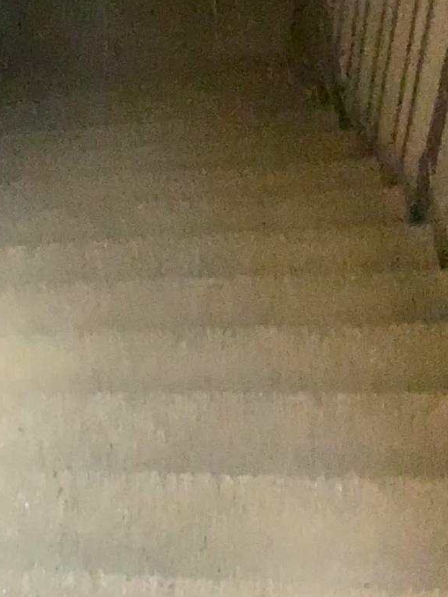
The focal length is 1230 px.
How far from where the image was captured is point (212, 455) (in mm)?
2633

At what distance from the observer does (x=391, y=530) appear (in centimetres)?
240

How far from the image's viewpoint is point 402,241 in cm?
367

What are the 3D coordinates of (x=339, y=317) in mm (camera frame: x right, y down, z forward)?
(295, 46, 3222)

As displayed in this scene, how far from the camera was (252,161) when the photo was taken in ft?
14.5

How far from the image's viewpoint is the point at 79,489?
8.26 feet

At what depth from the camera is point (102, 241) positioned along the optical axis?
380 centimetres

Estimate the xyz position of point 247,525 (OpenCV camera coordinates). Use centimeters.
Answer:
(4, 43, 240)

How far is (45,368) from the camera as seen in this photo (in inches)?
119

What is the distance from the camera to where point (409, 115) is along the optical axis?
4100 millimetres

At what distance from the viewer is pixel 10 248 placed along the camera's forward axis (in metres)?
3.78
